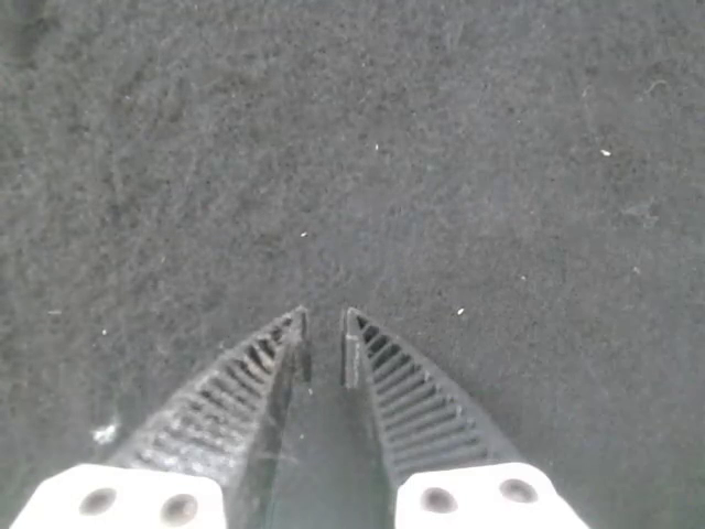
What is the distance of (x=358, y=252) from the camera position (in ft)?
0.463

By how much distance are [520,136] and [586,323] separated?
5.7 centimetres

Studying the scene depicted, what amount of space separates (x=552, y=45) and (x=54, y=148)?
0.152 m

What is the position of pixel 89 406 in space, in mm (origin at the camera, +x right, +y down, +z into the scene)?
(-72, 42, 141)

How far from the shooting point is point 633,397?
0.141 metres

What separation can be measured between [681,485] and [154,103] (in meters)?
0.189

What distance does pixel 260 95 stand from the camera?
5.94 inches

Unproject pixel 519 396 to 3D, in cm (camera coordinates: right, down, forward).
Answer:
(4.8, 3.8, 13.8)

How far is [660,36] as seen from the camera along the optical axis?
144mm

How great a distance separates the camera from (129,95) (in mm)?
154

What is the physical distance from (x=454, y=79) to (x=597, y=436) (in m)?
0.110

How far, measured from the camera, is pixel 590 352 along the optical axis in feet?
0.468

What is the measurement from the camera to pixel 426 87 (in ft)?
0.485

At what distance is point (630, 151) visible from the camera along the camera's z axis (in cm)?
14.3

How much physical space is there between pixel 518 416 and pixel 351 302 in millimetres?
54

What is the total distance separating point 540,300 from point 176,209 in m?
0.110

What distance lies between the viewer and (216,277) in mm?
142

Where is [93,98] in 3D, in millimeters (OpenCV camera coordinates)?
(-78, -49, 155)
